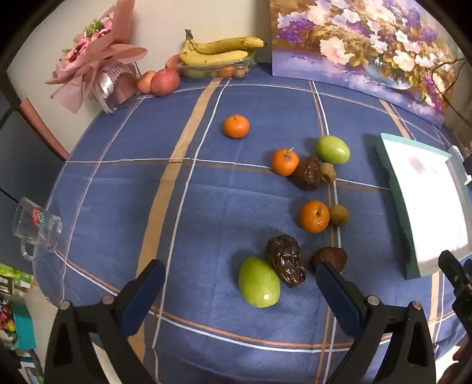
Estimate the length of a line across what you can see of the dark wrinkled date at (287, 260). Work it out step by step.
Actual size ~ 3.2 cm
Opposite edges: (269, 265), (301, 257)
Size in the image = sqrt((301 - 269)**2 + (265 - 257)**2) = 33 px
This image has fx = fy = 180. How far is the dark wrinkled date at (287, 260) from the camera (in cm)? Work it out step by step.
Distance = focal length * actual size / size in the image = 180 * 3.2 / 33 = 17.5 cm
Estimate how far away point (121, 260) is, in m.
0.206
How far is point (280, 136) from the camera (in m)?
0.263
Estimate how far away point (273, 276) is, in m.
0.159
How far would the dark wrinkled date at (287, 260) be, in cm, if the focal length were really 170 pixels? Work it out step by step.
Distance = focal length * actual size / size in the image = 170 * 3.2 / 33 = 16.5 cm
